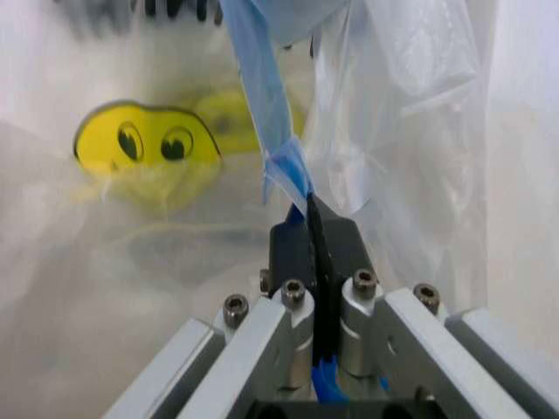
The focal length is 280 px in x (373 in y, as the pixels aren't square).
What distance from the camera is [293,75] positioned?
0.678 ft

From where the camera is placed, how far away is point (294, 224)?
0.398ft

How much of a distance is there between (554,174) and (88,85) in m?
0.350

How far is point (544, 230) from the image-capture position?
224mm

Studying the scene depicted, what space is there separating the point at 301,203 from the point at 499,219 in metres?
0.199

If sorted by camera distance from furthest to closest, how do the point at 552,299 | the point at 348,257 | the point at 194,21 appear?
the point at 552,299 > the point at 194,21 > the point at 348,257

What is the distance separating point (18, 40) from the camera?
0.218 metres

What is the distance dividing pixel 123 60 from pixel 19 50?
86mm

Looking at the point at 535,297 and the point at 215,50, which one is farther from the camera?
the point at 535,297

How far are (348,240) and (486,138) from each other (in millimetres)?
169

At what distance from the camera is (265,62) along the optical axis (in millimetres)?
140

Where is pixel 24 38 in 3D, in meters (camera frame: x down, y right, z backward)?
(-0.099, -0.193, -0.217)

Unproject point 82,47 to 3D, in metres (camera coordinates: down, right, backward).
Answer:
(-0.091, -0.145, -0.211)

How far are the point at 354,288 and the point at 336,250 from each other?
0.050 ft

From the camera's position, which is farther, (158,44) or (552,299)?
(552,299)

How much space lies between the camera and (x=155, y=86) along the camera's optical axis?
215 mm

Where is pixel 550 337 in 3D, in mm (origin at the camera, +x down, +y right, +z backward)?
(93, 265, -271)

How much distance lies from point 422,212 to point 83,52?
10.79 inches

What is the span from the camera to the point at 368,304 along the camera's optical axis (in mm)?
88

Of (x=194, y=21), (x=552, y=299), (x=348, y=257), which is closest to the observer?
(x=348, y=257)

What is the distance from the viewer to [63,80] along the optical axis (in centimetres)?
21.8

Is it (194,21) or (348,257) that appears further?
(194,21)

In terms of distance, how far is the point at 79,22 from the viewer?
0.204 meters
